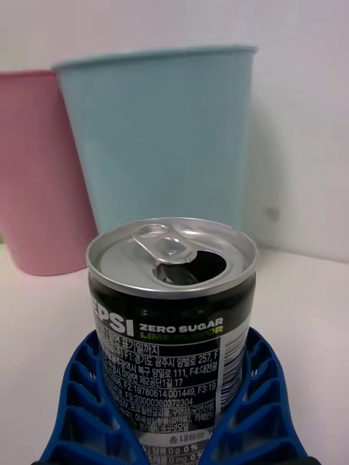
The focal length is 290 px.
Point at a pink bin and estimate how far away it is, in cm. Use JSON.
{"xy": [46, 213], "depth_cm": 30.5}
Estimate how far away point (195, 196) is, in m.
0.21
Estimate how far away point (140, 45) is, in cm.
31.4
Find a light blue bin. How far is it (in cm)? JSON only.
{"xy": [165, 133], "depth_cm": 18.4}
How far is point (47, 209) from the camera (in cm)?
30.3
